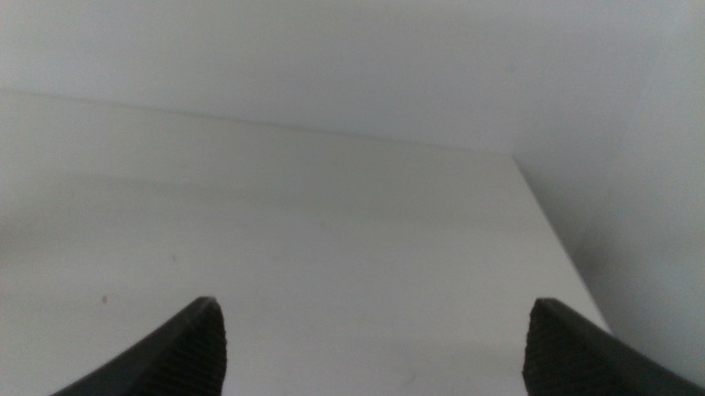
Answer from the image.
If I'm looking through this camera, how far away is point column 362, row 160, in centimeters? Return JSON. -> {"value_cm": 59.0}
Which has more distance from the camera: point column 502, row 328 or point column 658, row 282? Return JSON. -> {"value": "point column 658, row 282"}
Looking at this photo, is point column 173, row 221 or point column 423, row 151 farther from where the picture was taken? Return JSON. -> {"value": "point column 423, row 151"}
Is it the case that point column 270, row 296 lies farther from the camera than point column 272, row 114? Return JSON. -> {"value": false}
how far is it point column 362, row 160 to point column 272, row 114
I need it in centimeters. Return JSON. -> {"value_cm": 13.7}
